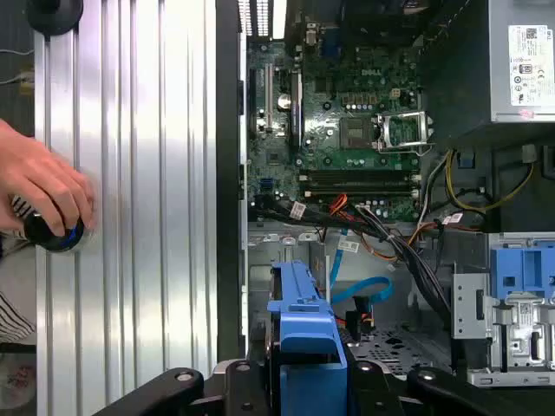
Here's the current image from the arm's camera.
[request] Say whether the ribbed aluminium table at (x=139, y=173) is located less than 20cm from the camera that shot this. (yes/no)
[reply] No
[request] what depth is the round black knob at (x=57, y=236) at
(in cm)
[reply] 42.0cm from the camera.
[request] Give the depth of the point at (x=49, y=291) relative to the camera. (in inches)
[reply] Maybe 18.9in.
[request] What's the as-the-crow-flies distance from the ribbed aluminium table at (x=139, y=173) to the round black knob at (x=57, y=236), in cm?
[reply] Around 12.8cm, point to point.
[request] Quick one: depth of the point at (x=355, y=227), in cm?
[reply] Close to 40.5cm.
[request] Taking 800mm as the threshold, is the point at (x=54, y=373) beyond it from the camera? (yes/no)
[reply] No
